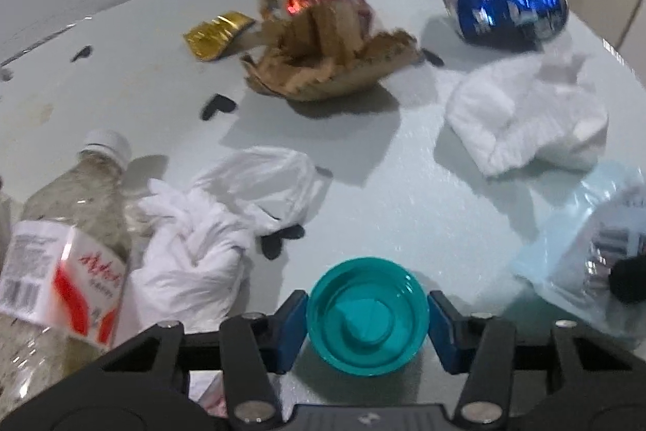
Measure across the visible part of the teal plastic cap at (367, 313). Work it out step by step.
True span: about 4.4 cm
Edge pixels: (367, 257), (367, 376)
Apparent span = 376 - 257 = 119 px
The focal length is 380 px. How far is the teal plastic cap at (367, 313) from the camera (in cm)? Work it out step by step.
Depth = focal length * true span / apparent span = 380 * 4.4 / 119 = 14.1 cm
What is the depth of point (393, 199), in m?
0.215
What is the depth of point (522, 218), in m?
0.209
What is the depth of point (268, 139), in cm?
23.6
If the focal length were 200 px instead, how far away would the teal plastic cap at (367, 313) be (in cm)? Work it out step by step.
Depth = focal length * true span / apparent span = 200 * 4.4 / 119 = 7.4 cm
